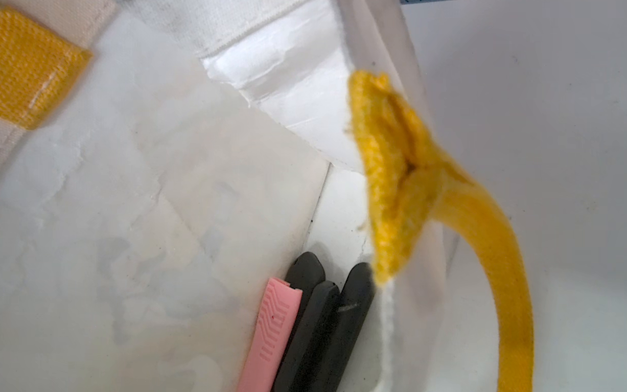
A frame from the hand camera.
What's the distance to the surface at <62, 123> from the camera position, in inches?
approx. 6.5 inches

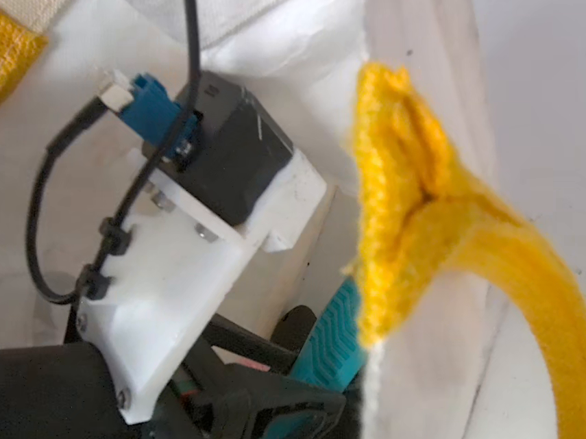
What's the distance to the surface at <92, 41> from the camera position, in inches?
approx. 6.6 inches

